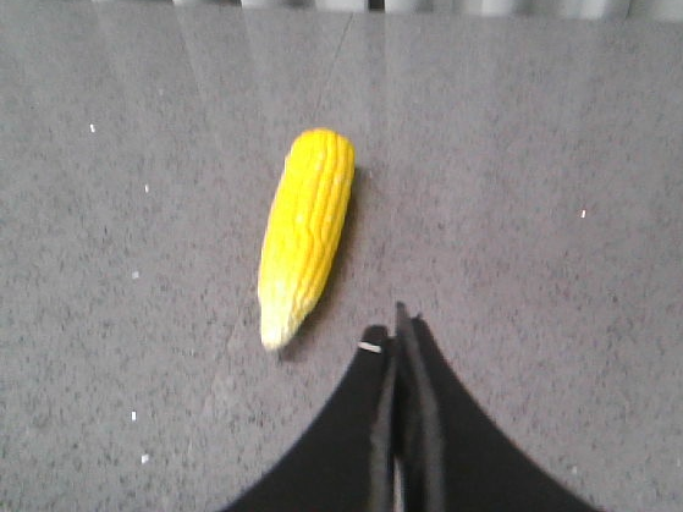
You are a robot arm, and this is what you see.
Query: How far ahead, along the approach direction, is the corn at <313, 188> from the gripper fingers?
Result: 0.28 m
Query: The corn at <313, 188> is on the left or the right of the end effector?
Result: Left
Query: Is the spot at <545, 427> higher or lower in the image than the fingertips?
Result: Lower
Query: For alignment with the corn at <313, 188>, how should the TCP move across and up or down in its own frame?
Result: 0.05 m to the left / 0.06 m down
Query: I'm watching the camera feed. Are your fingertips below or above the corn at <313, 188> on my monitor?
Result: Below
